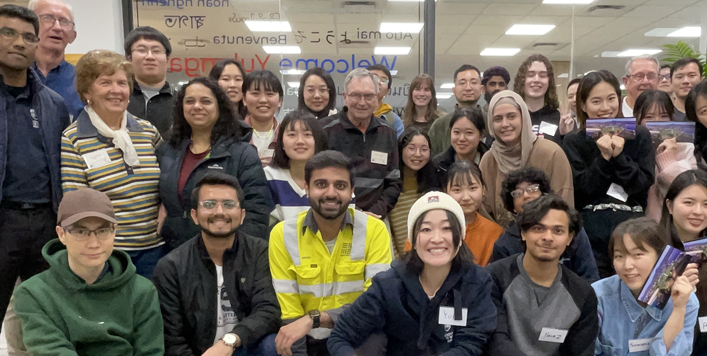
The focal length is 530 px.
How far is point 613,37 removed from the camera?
745 cm

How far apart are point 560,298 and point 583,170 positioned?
1017 mm

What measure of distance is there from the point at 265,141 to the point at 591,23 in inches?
215

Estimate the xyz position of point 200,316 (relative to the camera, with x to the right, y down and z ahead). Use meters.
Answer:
(-0.70, 0.64, 2.47)

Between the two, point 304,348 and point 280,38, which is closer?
point 304,348

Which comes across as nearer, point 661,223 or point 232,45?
point 661,223

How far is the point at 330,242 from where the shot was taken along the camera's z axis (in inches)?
101

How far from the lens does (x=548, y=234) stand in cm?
222

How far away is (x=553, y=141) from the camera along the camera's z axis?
3144 mm

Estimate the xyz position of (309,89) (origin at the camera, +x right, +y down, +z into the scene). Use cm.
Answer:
(-29, -59, 363)

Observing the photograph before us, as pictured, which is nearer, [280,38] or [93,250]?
[93,250]

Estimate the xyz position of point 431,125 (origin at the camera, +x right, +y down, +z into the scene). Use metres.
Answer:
(0.61, -0.41, 4.11)

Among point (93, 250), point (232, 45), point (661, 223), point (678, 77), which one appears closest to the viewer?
point (93, 250)

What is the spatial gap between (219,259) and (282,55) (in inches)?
165

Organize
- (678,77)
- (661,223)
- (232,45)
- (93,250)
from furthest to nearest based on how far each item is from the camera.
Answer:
(232,45) > (678,77) > (661,223) > (93,250)

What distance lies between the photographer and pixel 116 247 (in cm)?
272

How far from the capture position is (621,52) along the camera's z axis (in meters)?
7.62

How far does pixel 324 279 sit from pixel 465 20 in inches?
224

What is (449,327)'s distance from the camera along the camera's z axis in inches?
88.3

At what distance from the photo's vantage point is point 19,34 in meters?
2.46

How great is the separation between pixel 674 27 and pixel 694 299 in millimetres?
5712

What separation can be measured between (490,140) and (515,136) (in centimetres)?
61

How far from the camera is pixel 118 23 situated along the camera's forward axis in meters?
6.01
